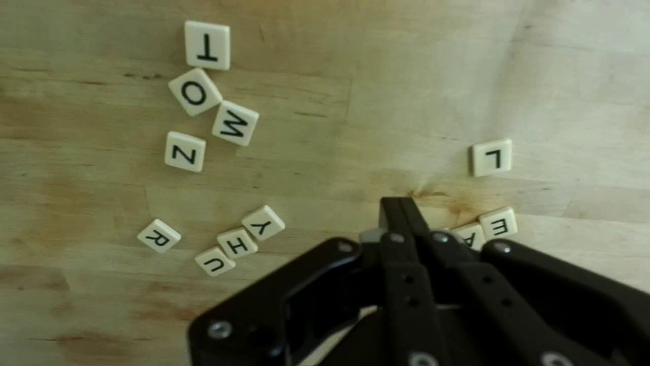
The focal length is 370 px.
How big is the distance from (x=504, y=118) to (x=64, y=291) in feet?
0.96

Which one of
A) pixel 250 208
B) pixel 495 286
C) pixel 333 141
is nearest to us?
pixel 495 286

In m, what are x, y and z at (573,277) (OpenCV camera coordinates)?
(0.069, 0.026, 0.104)

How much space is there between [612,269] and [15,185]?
365 millimetres

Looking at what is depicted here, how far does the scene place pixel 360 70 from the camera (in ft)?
0.57

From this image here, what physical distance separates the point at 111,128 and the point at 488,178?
0.20 meters

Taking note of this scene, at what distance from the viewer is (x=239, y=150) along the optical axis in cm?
19.6

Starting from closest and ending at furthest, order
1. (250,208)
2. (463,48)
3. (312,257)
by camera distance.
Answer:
1. (312,257)
2. (463,48)
3. (250,208)

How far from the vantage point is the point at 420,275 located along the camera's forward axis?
0.10 metres

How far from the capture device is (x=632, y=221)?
0.728 feet

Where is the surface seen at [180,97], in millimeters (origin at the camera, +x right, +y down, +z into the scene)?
(-69, -41, 176)

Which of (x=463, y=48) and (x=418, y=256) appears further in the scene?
(x=463, y=48)

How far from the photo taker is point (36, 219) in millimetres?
220

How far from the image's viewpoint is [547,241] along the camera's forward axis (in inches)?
9.06

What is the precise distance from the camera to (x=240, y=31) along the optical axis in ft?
0.54

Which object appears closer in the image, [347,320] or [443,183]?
[347,320]

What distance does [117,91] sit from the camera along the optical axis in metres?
0.18

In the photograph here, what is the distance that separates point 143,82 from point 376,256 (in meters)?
0.14

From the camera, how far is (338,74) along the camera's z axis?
17.4cm

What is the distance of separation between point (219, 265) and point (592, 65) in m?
0.23

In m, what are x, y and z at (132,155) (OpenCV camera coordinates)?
(-0.103, -0.015, 0.197)

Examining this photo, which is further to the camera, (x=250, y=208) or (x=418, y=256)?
(x=250, y=208)

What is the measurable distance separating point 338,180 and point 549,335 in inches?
5.53
